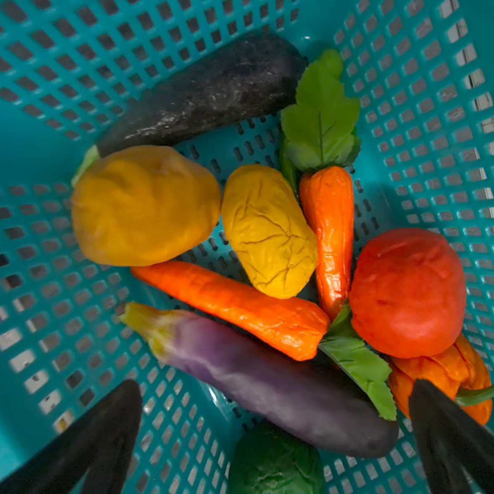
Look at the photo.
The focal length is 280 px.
Distance from the claw tips to the teal basket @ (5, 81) is estimated at 7 inches.
To touch the pale purple eggplant @ (305, 397), the robot must shift its gripper 1 inch right, 3 inches down and 2 inches forward.
